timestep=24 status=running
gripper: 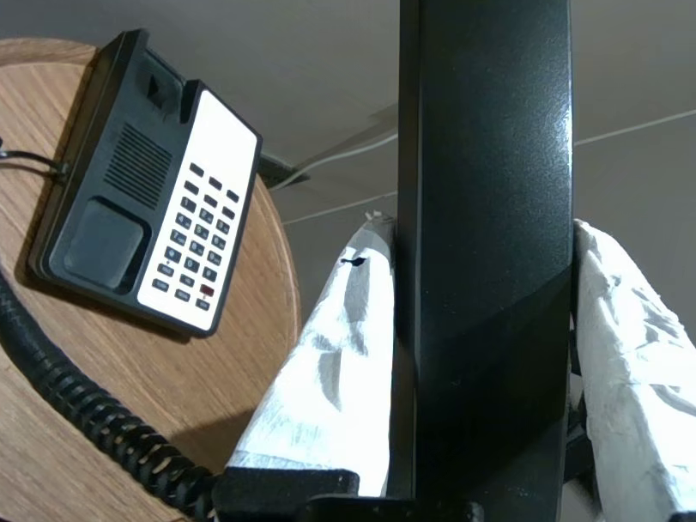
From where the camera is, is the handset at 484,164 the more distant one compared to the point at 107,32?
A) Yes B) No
B)

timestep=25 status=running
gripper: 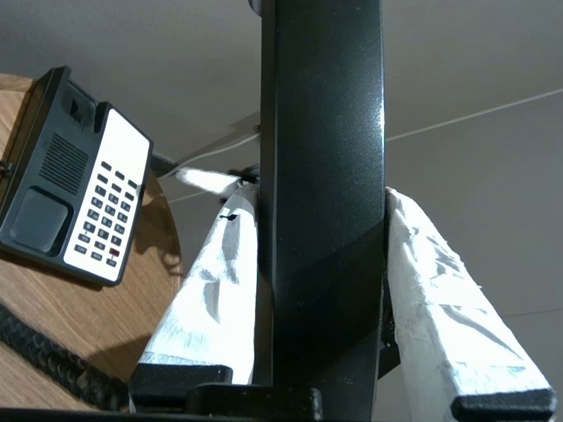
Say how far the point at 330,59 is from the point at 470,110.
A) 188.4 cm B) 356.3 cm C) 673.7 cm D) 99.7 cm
D)

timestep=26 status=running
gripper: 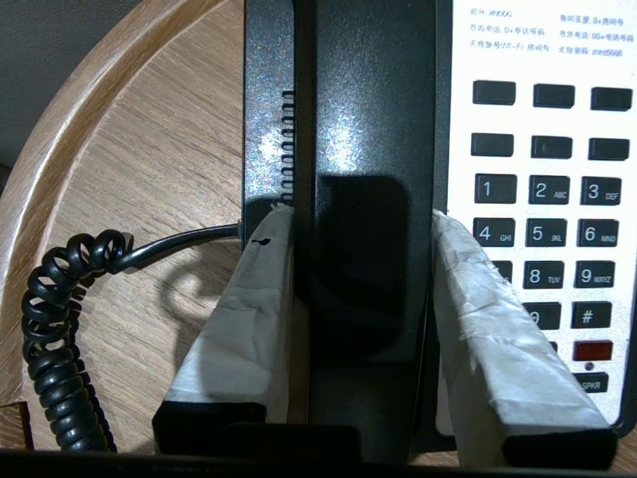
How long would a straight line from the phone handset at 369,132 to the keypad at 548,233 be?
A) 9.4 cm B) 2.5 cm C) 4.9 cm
A)

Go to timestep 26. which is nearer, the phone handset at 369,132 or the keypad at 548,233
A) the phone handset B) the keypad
A)

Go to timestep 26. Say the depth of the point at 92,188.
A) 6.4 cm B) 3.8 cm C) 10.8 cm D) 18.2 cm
D)

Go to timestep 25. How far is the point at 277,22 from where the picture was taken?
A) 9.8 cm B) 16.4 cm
A)

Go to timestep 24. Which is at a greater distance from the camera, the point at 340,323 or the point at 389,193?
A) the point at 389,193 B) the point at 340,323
A)

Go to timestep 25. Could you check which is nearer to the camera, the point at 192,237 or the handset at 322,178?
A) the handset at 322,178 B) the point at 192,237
A)

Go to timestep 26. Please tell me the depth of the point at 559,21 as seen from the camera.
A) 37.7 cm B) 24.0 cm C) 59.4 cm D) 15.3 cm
D)

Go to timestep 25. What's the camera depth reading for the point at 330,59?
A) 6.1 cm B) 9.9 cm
B)

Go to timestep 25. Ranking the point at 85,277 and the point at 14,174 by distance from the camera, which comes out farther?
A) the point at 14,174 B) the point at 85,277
B)

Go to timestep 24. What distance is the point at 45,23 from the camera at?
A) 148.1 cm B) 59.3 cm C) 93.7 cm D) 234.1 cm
B)

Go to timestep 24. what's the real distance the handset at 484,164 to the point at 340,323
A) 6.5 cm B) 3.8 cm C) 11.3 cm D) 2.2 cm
B)

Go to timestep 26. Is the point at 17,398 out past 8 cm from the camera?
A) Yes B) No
A)

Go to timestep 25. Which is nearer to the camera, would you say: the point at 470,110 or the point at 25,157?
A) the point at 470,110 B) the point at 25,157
B)

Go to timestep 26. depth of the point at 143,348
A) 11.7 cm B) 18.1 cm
B)

